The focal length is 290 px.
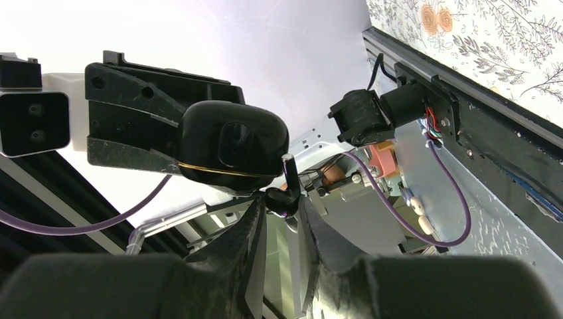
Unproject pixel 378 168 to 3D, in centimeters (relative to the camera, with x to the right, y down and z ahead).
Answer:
(31.0, 1.9, 94.2)

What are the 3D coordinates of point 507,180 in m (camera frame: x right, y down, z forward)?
(0.265, 0.021, 0.337)

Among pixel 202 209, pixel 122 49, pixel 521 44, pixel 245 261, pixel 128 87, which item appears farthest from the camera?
pixel 202 209

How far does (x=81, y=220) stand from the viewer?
6.671 feet

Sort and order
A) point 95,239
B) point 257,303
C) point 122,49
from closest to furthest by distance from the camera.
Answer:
point 257,303
point 122,49
point 95,239

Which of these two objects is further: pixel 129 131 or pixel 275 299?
pixel 275 299

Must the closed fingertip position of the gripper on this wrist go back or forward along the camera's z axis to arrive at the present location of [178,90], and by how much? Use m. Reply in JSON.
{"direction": "forward", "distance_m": 0.056}

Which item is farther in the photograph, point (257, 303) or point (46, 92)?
point (46, 92)

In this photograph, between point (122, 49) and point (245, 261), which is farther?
point (122, 49)

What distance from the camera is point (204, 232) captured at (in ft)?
10.62

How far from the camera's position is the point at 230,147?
0.13m

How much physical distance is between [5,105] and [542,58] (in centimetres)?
38.2

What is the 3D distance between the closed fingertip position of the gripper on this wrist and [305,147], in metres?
0.36

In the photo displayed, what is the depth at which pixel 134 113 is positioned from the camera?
0.20 metres

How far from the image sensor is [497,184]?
36.2cm

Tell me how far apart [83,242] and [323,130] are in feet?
7.21

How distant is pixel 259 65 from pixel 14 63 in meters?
0.59

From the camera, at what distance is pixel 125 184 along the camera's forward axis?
0.91m

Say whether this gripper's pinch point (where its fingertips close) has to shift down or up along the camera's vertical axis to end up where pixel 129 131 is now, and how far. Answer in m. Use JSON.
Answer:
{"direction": "up", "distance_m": 0.041}

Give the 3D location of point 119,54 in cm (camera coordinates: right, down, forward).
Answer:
(-11.5, -7.6, 19.9)

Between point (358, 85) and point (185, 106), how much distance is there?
66.6 cm

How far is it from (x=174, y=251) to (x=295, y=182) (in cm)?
315.6

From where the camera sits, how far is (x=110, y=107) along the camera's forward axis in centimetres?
19.9

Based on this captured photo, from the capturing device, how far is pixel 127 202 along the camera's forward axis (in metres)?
0.95

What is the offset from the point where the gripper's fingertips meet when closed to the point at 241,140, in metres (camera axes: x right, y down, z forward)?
(-0.018, -0.028, -0.021)

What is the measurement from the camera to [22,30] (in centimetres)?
63.8

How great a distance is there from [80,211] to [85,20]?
6.155 feet
